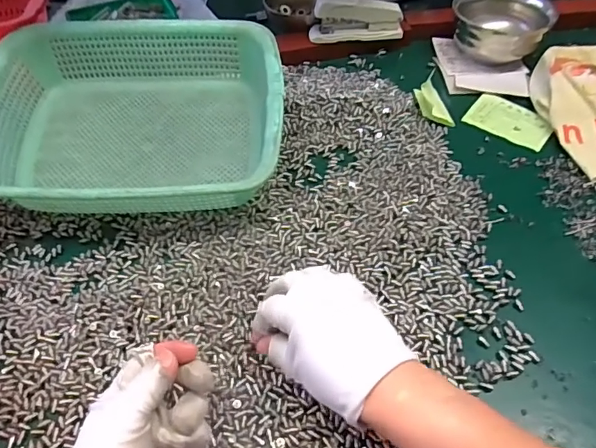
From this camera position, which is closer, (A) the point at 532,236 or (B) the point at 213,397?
(B) the point at 213,397

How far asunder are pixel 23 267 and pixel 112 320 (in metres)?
0.119

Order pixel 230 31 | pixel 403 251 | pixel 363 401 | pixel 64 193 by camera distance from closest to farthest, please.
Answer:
pixel 363 401 → pixel 64 193 → pixel 403 251 → pixel 230 31

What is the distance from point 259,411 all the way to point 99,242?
0.233 meters

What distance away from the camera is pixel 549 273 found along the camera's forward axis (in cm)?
42.7

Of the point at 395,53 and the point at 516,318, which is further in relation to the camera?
the point at 395,53

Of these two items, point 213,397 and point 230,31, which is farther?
point 230,31

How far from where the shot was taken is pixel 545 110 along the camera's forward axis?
55.2cm

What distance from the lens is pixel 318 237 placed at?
1.501 feet

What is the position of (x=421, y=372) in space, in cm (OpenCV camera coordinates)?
(7.8, 9.4, 30.2)

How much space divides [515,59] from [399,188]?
27.6 centimetres

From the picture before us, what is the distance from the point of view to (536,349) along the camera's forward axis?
0.385 meters

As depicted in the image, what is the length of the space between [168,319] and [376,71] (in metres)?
0.427

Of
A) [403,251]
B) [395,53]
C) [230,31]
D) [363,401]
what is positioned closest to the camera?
[363,401]

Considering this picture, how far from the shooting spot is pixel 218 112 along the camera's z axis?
1.759ft

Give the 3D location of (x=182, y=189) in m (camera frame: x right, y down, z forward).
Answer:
(-0.098, -0.029, 0.399)

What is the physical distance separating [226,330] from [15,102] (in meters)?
0.332

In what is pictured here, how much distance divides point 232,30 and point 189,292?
280 millimetres

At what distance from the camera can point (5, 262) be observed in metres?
0.445

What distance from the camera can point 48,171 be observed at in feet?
1.574

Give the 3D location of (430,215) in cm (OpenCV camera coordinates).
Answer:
(13.1, -0.8, 47.4)

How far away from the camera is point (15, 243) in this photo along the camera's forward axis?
18.27 inches

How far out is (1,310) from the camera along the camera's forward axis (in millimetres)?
413
